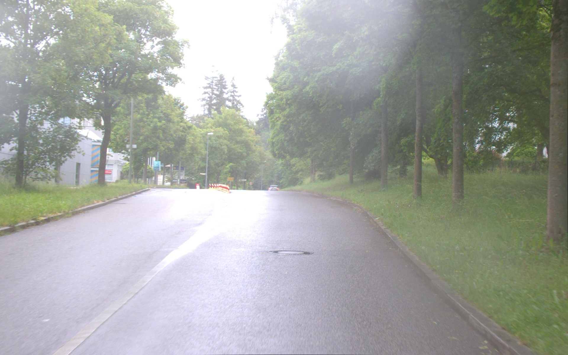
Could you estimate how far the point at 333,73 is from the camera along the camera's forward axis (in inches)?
1659

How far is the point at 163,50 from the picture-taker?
164ft

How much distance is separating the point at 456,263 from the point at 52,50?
32.2 meters

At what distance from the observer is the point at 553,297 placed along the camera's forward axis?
9.54m

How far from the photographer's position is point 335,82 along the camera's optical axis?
47.1 meters

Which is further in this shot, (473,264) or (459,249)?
(459,249)

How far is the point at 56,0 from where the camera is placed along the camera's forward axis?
40052 millimetres

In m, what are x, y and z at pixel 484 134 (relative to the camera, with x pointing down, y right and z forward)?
(-1.06, 5.52, 27.60)

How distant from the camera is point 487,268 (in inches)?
497

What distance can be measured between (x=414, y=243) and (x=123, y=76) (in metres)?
36.8

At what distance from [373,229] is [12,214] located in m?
7.86

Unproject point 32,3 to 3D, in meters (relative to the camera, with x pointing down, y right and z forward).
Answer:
(-6.77, -9.98, 40.51)

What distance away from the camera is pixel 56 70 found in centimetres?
3843

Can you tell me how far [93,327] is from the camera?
8.99 m

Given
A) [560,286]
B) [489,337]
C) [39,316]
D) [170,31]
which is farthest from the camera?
[170,31]

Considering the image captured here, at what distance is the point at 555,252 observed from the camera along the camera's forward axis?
1368 centimetres

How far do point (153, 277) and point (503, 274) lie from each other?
14.1ft

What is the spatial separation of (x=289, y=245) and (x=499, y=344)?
361 inches

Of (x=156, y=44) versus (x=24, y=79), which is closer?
(x=24, y=79)

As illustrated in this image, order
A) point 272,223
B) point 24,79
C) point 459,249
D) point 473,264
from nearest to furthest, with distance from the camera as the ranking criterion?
point 473,264
point 459,249
point 272,223
point 24,79

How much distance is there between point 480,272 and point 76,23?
31.6 meters

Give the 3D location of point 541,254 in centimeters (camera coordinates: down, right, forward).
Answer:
(107, 348, 1360)

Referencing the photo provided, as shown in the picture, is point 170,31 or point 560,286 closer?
point 560,286
